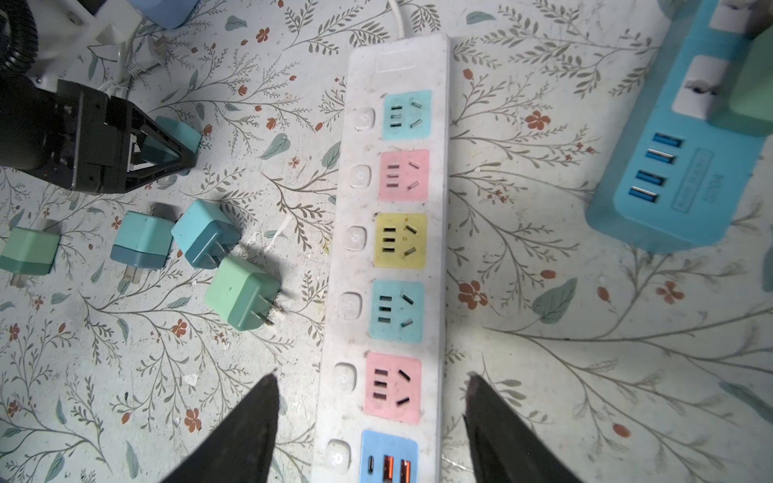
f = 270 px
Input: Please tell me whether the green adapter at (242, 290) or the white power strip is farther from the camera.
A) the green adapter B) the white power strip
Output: A
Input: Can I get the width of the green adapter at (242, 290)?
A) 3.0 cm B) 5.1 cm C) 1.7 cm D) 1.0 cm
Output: B
